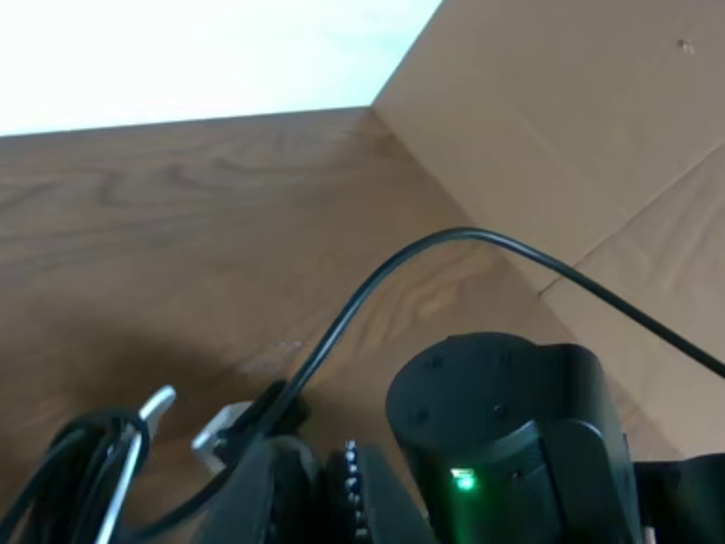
**Question:** Point (682,357) or point (690,527): which one is farther away from the camera? Format: JSON
**Answer:** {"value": "point (682,357)"}

**Question:** Depth of point (270,452) from the viewer (inches)? Format: JSON
**Answer:** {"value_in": 3.4}

**Question:** Depth comparison between point (176,118) and point (123,182): which is farther? Format: JSON
**Answer:** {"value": "point (176,118)"}

**Question:** Are the camera and point (465,289) separated by more than 10 in? Format: JSON
**Answer:** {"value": true}

**Question:** For this image, is point (14,155) less than 17 in away from the camera? Format: JSON
**Answer:** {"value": false}

**Question:** Work out how far point (123,182) is from point (690,527). I need it in inches. Format: JSON
**Answer:** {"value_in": 21.5}

**Question:** Can you measure point (682,357) to point (14,155) (inches)? Format: JSON
**Answer:** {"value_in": 32.9}

